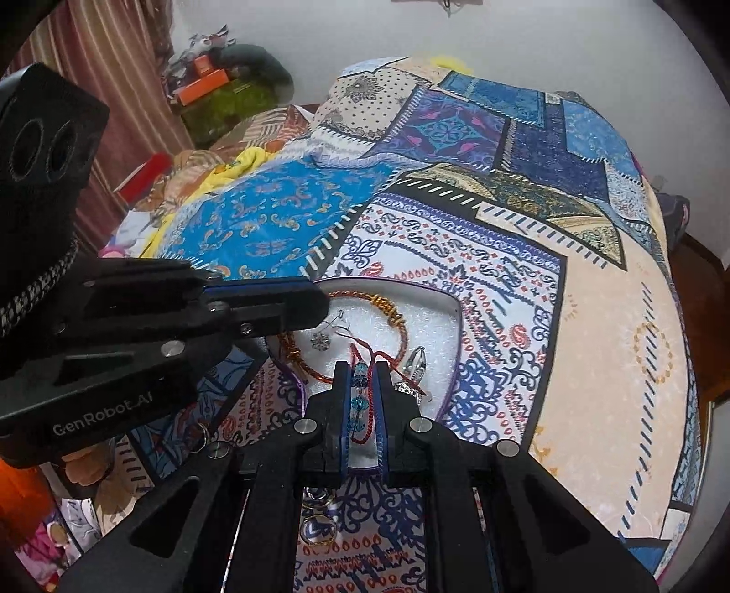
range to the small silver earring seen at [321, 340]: 14 centimetres.
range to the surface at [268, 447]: 7 centimetres.
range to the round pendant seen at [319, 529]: 10 centimetres.
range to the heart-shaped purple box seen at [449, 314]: 13 centimetres.
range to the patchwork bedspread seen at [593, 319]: 15 centimetres.
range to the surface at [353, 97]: 45 centimetres.
